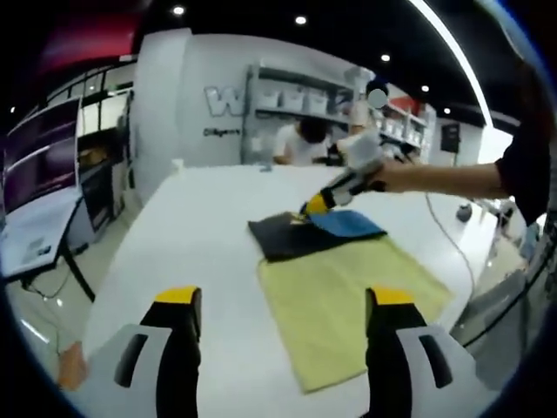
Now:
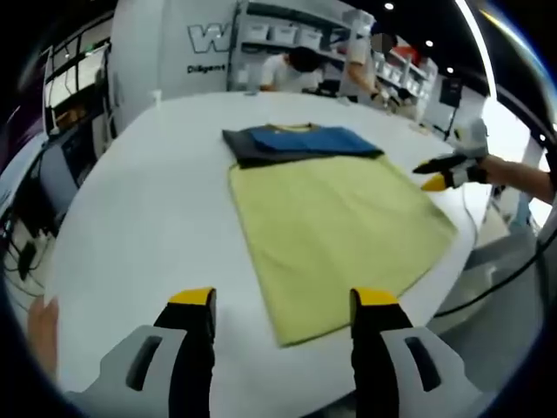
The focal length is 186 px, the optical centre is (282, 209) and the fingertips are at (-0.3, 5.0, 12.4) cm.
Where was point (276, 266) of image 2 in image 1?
[301, 342]
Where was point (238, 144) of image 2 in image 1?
[263, 238]
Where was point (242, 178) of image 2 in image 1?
[270, 273]
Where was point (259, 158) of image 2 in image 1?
[283, 253]
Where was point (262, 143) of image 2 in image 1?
[283, 235]
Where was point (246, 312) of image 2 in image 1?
[276, 372]
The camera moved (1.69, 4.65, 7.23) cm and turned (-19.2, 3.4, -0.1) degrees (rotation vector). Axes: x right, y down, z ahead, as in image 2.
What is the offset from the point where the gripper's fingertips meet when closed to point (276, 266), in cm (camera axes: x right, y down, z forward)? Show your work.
Match in image 1: (301, 342)
Lens distortion: too large to triangulate
Depth ≈ 16.8 cm
Right of the camera ≈ -0.6 cm
Down from the camera ≈ 5.3 cm
From the fingertips = (right, down, depth) − fingertips = (-0.6, 5.3, 16.8) − (-0.3, 5.0, 12.4) = (-0.3, 0.3, 4.4) cm
Between the fingers? no
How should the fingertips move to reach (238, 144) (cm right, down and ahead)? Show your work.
Match in image 1: (263, 238)
Lens distortion: too large to triangulate
Depth ≈ 31.2 cm
Right of the camera ≈ -7.9 cm
Down from the camera ≈ -11.5 cm
From the fingertips = (right, down, depth) − fingertips = (-7.9, -11.5, 31.2) − (-0.3, 5.0, 12.4) = (-7.6, -16.5, 18.8) cm
Between the fingers? no
